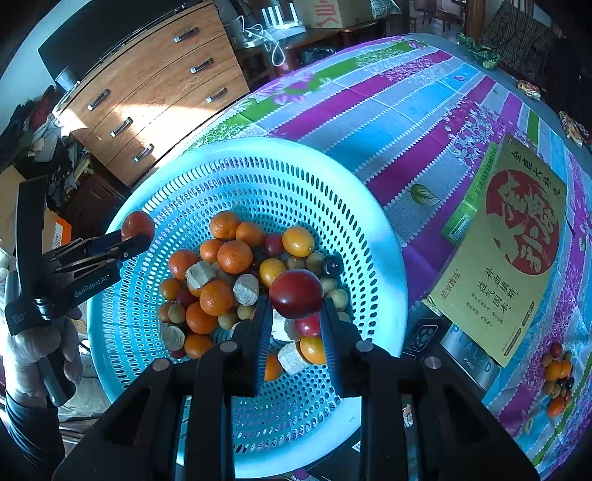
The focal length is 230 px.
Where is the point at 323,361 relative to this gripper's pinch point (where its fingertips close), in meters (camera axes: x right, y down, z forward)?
(0.027, 0.079, 0.077)

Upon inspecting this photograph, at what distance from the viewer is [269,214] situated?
0.300m

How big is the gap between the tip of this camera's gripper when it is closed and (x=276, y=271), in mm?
125

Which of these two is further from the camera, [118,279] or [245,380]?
[118,279]

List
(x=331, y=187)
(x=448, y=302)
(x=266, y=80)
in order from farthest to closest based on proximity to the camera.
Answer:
(x=266, y=80) → (x=331, y=187) → (x=448, y=302)

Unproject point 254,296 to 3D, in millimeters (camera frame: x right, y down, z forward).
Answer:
(-44, 54, 237)

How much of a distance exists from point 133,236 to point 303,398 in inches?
9.33

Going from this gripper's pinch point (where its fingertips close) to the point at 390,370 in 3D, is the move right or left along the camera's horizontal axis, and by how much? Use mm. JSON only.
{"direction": "right", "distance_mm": 31}

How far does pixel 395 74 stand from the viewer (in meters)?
0.417

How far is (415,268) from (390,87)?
42.0cm

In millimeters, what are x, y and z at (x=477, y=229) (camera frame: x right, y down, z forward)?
(169, -16, 161)

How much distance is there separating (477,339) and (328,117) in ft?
1.365

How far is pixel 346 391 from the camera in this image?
6.6cm

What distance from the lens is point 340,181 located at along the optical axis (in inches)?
7.79

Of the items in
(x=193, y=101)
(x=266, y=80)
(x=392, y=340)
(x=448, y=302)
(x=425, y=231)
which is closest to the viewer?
(x=392, y=340)

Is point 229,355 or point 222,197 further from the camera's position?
point 222,197

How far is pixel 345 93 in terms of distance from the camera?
15.85 inches

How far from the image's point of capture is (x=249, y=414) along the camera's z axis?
0.200 metres

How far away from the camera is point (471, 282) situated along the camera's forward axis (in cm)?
15.3

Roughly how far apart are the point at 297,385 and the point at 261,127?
0.431 metres

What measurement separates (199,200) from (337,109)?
31.3cm

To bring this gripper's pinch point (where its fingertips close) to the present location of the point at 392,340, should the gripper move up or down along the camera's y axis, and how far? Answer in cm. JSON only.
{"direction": "down", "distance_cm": 2.7}

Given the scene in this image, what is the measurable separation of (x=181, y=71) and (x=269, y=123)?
705 millimetres

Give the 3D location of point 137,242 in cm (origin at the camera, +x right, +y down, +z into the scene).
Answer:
(-15.7, -0.4, 18.8)

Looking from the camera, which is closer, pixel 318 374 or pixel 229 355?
pixel 229 355

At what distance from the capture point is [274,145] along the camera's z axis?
8.90 inches

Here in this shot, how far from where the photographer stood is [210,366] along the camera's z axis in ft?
0.220
